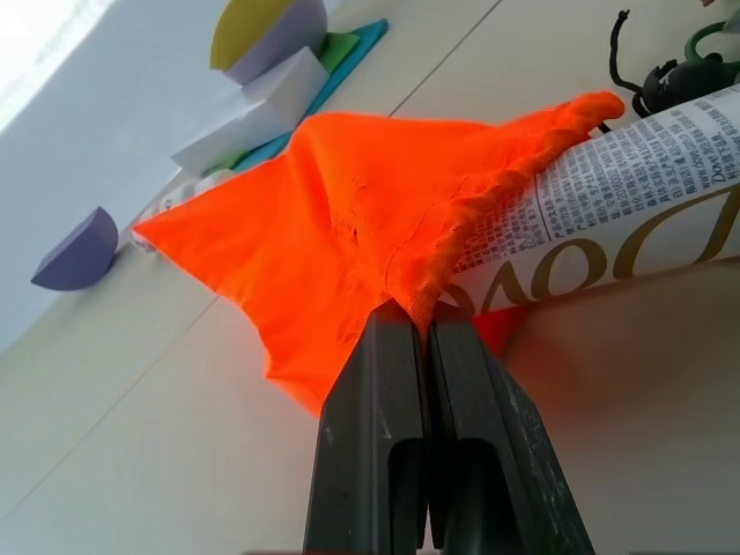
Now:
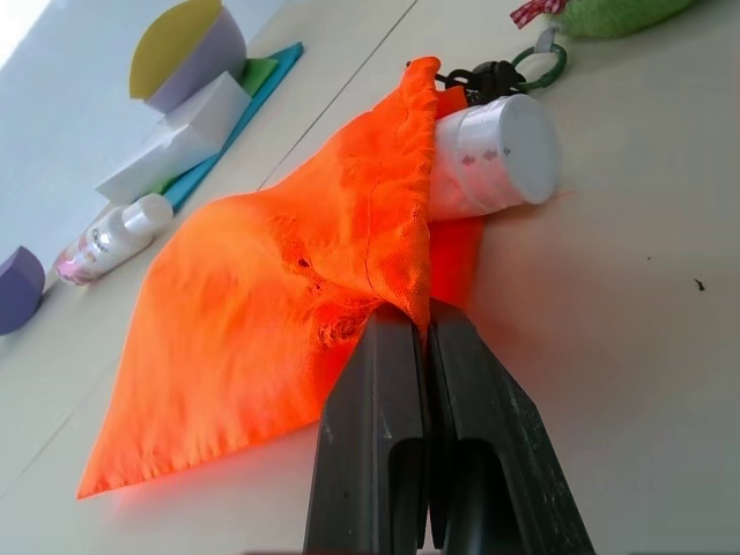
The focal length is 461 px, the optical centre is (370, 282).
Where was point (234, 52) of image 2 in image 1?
[314, 27]
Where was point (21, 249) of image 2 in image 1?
[99, 209]
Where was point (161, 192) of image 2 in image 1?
[232, 166]
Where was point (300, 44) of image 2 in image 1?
[384, 21]
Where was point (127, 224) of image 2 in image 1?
hidden
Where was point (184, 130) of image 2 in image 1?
[260, 105]
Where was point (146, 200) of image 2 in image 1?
[218, 175]
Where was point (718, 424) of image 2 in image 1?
out of view
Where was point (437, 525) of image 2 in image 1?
on the gripper
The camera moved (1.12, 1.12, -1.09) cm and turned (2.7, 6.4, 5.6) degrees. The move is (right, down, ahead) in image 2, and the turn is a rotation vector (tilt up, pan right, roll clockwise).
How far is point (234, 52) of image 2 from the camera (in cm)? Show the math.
In image 1: (314, 27)
Lens distortion: small
Without the rotation = (314, 27) rotated by (-2.7, -6.4, -5.6) degrees = (239, 58)
Disparity in y = 58 - 52 = 6 px, too small to triangulate
Depth ~ 48.1 cm
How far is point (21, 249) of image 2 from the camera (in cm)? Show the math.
In image 1: (99, 209)
Lens distortion: small
Without the rotation = (99, 209) rotated by (-2.7, -6.4, -5.6) degrees = (21, 258)
Disparity in y = 258 - 249 = 9 px, too small to triangulate
Depth ~ 50.3 cm
